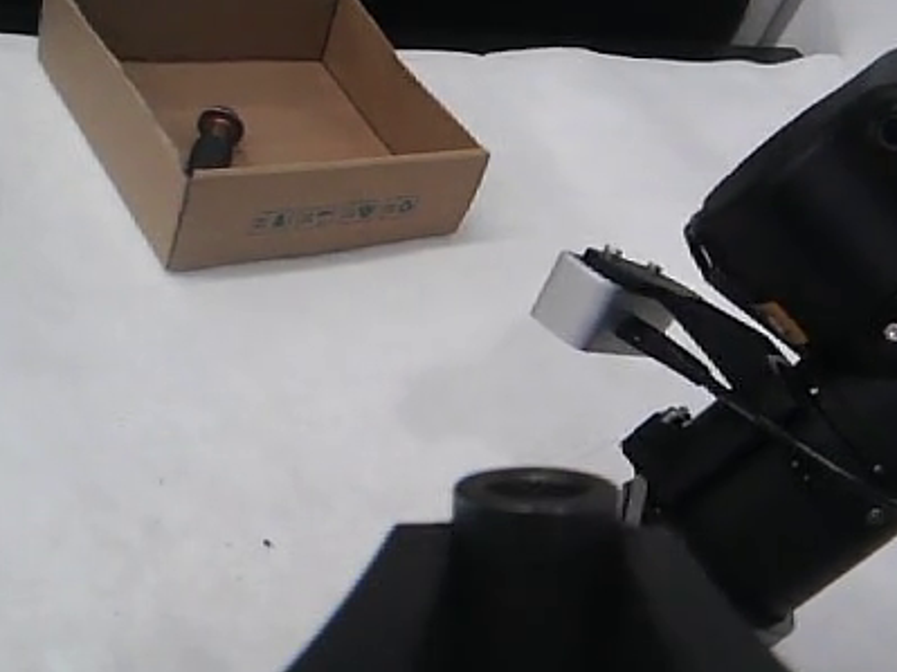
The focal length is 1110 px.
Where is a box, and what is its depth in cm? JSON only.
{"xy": [338, 162], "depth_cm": 45.8}
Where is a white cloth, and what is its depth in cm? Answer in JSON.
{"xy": [68, 439], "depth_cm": 36.9}
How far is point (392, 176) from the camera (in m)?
0.48
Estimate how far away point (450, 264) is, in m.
0.52
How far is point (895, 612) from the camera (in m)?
0.46
